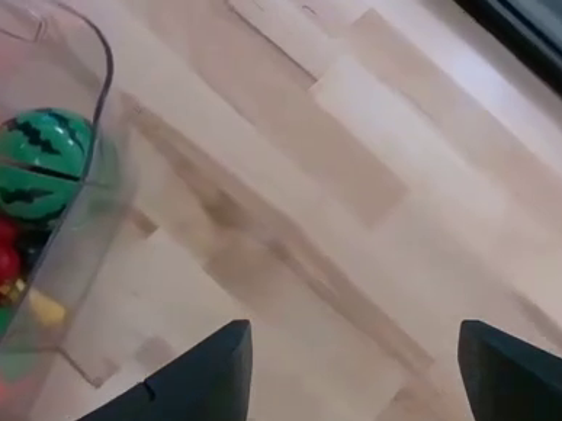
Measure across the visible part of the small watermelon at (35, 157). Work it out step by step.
Real size ≈ 5.6 cm
Edge pixels: (20, 219), (49, 108)
Size in the image = √((49 - 20)² + (219 - 108)²) = 115 px
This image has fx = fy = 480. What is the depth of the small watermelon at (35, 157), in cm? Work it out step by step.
Depth = focal length × real size / size in the image = 480 × 5.6 / 115 = 23.4 cm
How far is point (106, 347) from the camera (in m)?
0.26
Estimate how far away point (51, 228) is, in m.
0.24
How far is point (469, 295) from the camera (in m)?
0.30
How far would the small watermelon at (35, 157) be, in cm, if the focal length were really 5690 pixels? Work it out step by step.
Depth = focal length × real size / size in the image = 5690 × 5.6 / 115 = 277.1 cm
